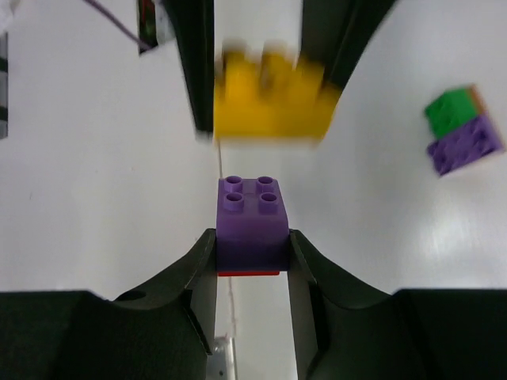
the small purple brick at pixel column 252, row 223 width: 3.1 cm
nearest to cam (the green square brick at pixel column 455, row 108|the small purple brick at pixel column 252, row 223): the small purple brick
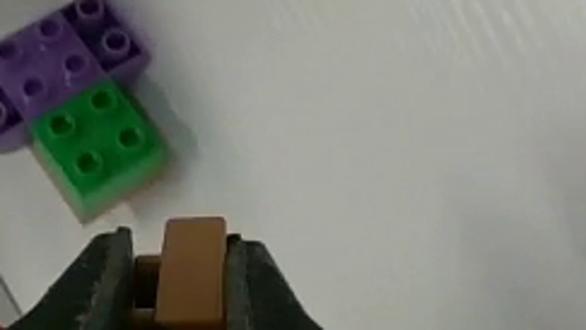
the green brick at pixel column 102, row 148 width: 3.6 cm
